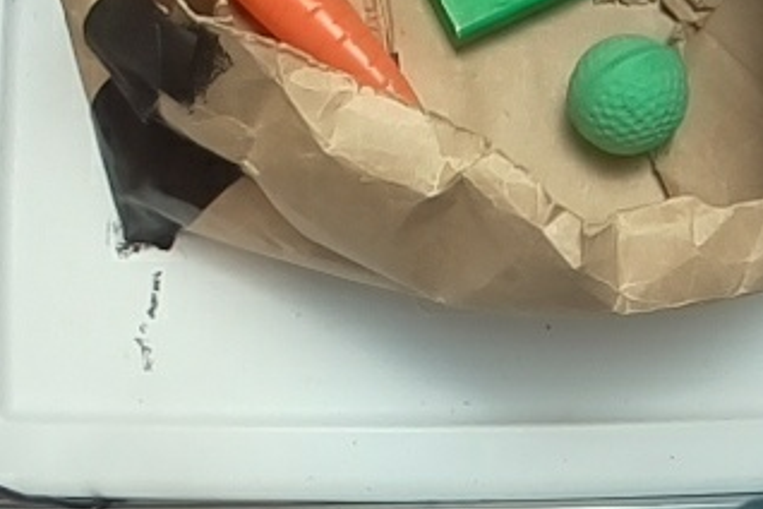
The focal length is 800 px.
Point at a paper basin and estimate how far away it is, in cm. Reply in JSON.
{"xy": [440, 188], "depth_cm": 17.6}
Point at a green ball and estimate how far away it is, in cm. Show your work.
Pixel: (625, 99)
Endpoints: (567, 97), (687, 97)
Size in the image = 687 − 567 = 120 px
Physical size ≈ 3.9 cm
Depth = focal length × physical size / size in the image = 800 × 3.9 / 120 = 26.0 cm
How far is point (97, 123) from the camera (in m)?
0.224
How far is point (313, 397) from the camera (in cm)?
28.5
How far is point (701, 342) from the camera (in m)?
0.281
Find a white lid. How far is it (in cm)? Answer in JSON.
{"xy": [464, 392], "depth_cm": 28.3}
